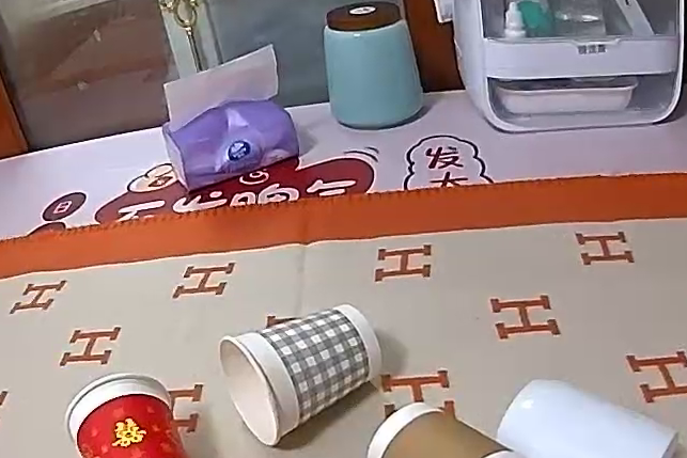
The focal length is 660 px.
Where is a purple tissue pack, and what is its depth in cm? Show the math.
Position in the image: (249, 133)
Edges: (170, 158), (292, 119)
Size in the image = √((292 - 170)² + (158 - 119)²) = 128 px
True size ≈ 14.0 cm
Depth = focal length · true size / size in the image = 660 · 14.0 / 128 = 72.2 cm
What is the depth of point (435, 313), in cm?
47.6
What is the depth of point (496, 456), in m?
0.295
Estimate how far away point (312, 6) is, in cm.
79.5
